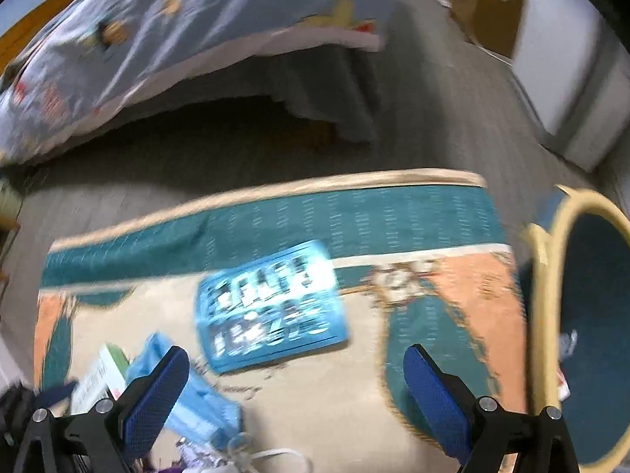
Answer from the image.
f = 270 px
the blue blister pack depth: 0.16 metres
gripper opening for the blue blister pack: 0.07 metres
